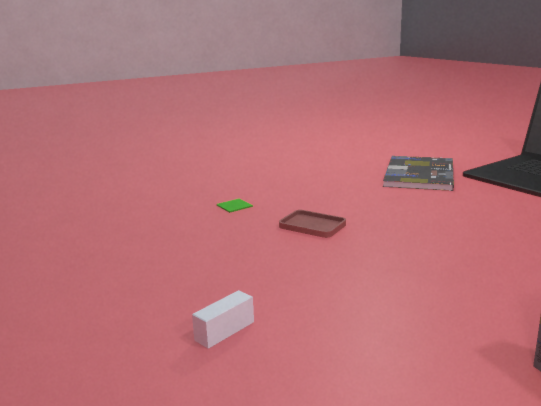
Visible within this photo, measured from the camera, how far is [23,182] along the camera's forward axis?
1341 mm

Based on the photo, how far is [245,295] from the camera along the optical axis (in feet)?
2.292

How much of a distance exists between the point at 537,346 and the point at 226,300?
0.359m

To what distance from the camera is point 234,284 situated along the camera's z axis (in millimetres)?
809

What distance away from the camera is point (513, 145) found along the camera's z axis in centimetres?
151.9

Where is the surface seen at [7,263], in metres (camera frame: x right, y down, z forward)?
(-0.430, 0.099, 0.906)

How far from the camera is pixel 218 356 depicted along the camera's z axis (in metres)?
0.643

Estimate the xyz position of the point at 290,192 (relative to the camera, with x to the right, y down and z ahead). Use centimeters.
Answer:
(4.4, -2.3, 119.9)

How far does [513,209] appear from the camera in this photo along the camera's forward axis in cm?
105.5

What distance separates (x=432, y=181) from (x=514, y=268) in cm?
39.6

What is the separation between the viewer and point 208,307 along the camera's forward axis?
26.53 inches

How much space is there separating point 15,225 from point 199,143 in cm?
69.8

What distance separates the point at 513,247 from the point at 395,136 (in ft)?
2.706

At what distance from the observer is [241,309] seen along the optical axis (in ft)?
2.249

